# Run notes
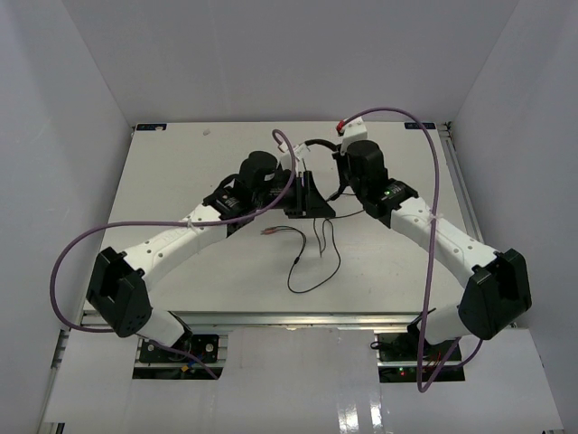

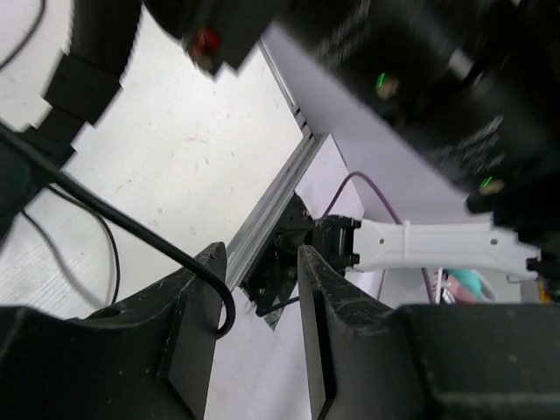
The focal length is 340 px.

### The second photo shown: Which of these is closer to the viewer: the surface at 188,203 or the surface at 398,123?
surface at 398,123

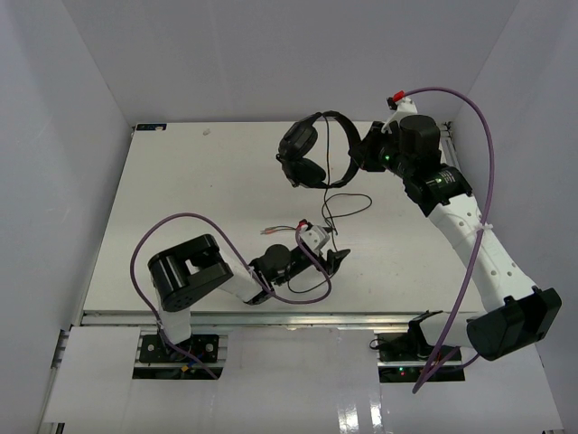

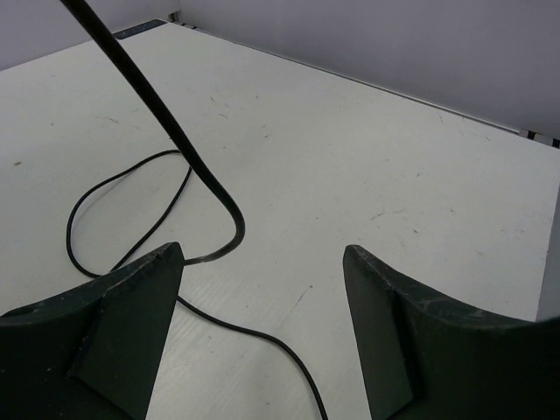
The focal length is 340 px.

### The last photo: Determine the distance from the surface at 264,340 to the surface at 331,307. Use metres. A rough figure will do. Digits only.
0.06

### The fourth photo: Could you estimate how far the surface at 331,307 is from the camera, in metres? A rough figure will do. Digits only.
0.26

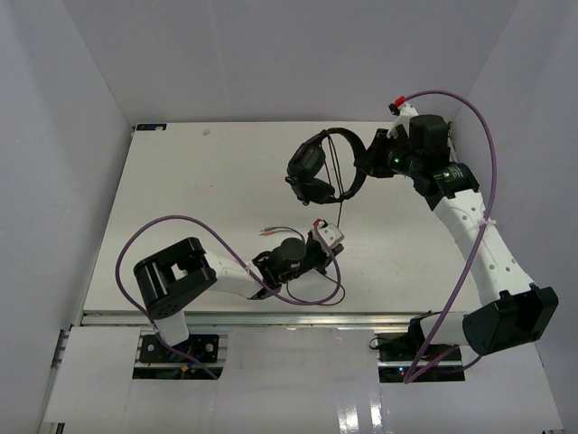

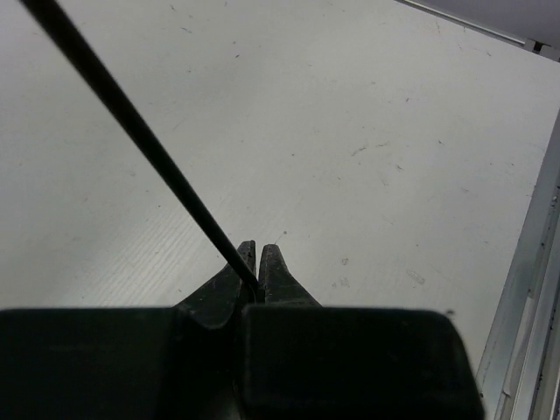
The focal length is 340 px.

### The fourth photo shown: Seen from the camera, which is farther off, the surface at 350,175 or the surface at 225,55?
surface at 225,55

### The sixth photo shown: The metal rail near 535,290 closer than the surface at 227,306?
no

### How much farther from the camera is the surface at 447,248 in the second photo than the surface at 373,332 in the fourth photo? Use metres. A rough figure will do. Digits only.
0.29

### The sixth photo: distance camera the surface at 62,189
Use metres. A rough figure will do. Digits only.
0.27

